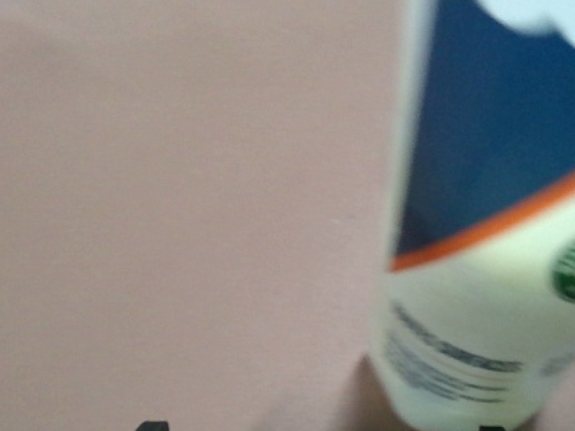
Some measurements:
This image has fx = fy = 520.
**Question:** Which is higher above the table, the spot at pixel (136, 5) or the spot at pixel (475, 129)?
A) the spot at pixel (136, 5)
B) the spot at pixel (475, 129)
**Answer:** B

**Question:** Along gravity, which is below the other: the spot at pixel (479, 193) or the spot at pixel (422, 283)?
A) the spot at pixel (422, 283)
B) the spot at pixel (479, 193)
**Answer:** A

